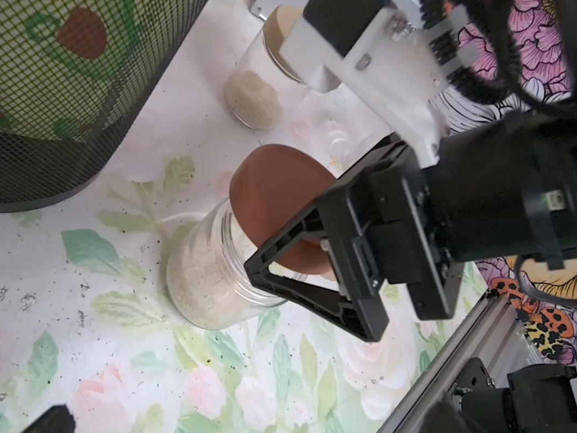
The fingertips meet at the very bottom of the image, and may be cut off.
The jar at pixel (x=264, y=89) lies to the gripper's right.
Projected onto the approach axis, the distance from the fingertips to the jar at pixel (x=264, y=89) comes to 14.1 in.
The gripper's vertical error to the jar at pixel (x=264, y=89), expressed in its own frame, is 1.1 in up.
